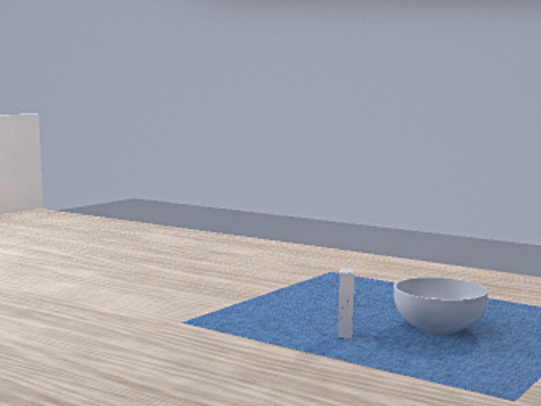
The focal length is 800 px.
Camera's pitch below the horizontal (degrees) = 8
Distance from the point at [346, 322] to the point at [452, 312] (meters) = 0.100
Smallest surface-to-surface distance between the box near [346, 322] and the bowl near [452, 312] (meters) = 0.043
